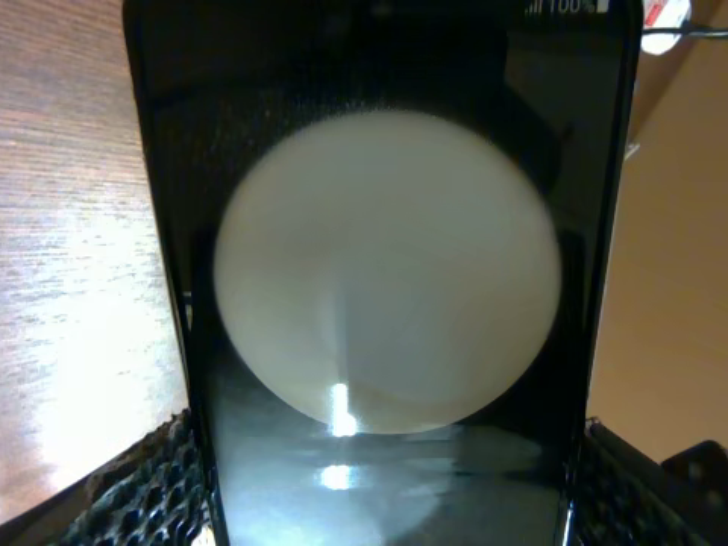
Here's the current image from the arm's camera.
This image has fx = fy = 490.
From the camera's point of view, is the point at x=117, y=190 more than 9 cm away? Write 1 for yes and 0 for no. 1
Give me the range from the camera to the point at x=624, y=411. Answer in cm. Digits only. 81.2
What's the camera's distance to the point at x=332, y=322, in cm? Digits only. 9.0
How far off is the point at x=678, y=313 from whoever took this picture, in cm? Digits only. 73.5
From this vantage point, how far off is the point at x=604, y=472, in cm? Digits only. 8.4
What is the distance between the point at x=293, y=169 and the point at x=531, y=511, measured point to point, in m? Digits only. 0.086
